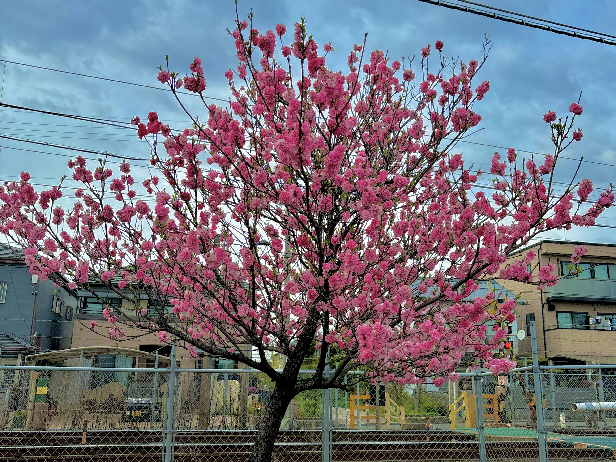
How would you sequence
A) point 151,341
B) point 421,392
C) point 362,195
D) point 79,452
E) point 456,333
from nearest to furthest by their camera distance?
point 362,195, point 456,333, point 79,452, point 421,392, point 151,341

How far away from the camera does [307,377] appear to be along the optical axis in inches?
252

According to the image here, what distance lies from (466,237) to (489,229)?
0.35 m

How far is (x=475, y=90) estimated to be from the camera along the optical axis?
18.3 ft

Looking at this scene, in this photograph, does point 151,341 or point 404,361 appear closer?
point 404,361

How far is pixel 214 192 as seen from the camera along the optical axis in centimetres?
483

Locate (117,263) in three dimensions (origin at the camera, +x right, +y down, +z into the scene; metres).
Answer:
(-2.32, 0.39, 5.80)

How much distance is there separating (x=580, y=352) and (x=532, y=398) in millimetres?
15878

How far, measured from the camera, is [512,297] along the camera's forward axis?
26312mm

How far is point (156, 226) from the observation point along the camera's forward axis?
195 inches

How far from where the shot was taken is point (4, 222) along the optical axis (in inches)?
220

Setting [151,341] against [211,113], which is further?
[151,341]

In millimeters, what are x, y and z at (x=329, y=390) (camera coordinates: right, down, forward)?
(250, 1832, 5449)

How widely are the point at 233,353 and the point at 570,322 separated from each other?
1051 inches

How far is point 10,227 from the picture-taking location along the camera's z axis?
18.2 feet

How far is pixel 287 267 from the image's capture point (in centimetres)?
577

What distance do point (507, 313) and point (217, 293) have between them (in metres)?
3.08

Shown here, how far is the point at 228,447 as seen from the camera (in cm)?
774

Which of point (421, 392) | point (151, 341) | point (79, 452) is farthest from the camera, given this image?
point (151, 341)

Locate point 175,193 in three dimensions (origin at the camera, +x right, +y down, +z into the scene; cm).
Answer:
(-131, -37, 471)

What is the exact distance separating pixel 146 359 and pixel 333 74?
1989 cm

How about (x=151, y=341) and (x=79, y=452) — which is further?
(x=151, y=341)

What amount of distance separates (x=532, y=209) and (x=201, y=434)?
19.6 feet
